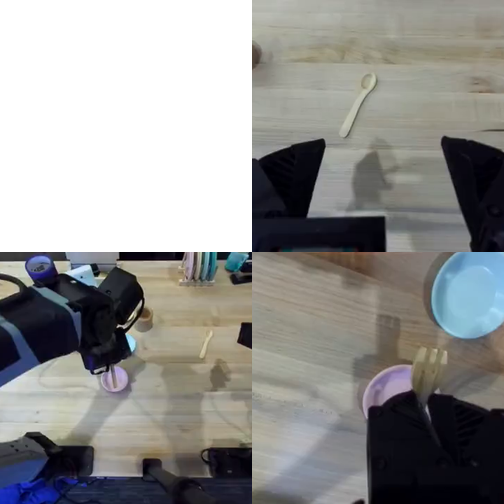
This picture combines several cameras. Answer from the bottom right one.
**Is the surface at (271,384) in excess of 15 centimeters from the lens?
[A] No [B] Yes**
[B] Yes

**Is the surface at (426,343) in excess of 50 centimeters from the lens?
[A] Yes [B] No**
[B] No

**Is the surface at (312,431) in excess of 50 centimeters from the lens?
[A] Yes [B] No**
[B] No

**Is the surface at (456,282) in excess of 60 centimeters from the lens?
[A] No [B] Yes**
[A] No

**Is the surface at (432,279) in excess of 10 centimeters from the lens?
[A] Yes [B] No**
[A] Yes

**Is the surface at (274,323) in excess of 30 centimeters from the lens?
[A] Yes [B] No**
[B] No

